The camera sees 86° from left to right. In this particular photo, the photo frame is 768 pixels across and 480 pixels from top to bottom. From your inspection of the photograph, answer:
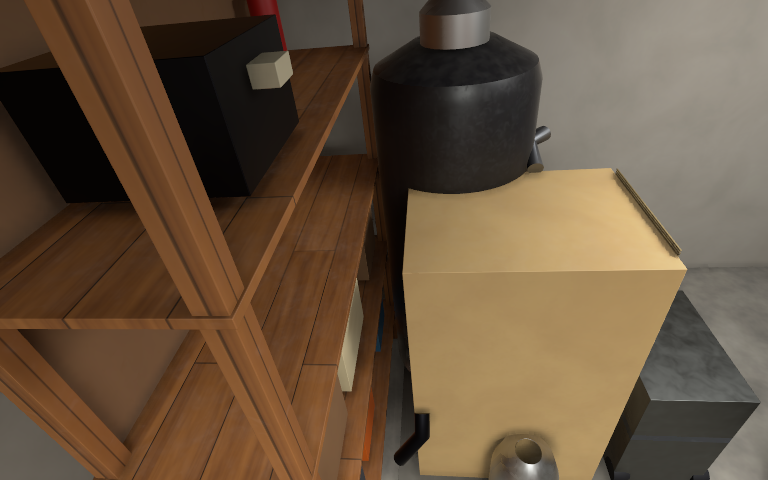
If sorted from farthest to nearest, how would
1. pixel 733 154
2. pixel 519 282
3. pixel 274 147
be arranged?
pixel 733 154
pixel 519 282
pixel 274 147

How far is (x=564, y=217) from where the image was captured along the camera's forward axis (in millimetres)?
1336

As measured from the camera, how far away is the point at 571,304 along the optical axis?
121.2 centimetres

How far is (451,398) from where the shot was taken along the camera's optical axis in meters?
1.549

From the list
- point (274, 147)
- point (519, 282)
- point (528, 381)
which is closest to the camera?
point (274, 147)

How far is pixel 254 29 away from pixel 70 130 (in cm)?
33.3

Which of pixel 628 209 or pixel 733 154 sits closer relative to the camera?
pixel 628 209

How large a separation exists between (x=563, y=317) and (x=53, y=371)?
1.224 m

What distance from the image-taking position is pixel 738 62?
6.878ft

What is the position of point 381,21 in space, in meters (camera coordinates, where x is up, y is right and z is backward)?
(1.117, -0.013, -2.119)

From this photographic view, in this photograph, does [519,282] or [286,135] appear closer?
[286,135]

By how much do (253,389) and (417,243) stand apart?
31.20 inches

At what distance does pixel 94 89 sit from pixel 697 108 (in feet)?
9.123

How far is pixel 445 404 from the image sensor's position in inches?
62.04

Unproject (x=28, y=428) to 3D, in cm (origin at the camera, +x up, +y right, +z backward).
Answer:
(-57.1, -107.7, -125.6)

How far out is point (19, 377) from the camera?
2.080 feet

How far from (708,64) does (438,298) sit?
79.98 inches

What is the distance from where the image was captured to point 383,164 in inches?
64.94

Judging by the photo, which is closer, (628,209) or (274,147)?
(274,147)

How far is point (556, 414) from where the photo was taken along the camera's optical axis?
1555 millimetres

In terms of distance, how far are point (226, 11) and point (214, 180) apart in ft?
3.288

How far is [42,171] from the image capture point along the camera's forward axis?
0.717 m

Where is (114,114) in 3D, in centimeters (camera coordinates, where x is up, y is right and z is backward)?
(10.6, -22.8, -35.1)
